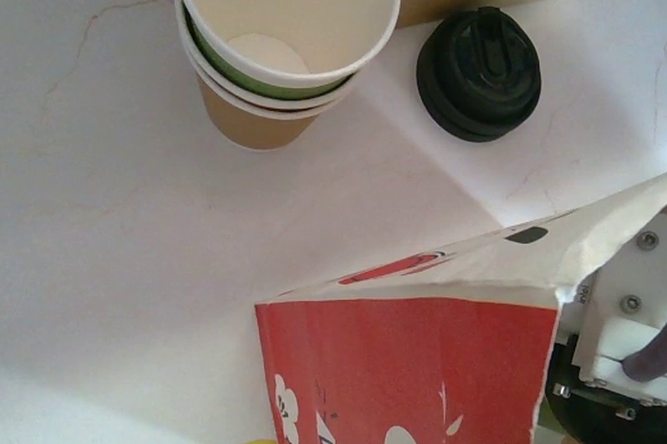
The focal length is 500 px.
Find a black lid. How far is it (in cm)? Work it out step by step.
Position in the image: (478, 63)
Edges: (435, 31), (523, 119)
Apparent size = sqrt((523 - 435)**2 + (119 - 31)**2) = 124 px
Real size ~ 8.4 cm
Depth = focal length * real size / apparent size = 500 * 8.4 / 124 = 33.9 cm
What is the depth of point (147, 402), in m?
0.284
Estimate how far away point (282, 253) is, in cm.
31.4
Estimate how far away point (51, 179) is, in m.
0.278
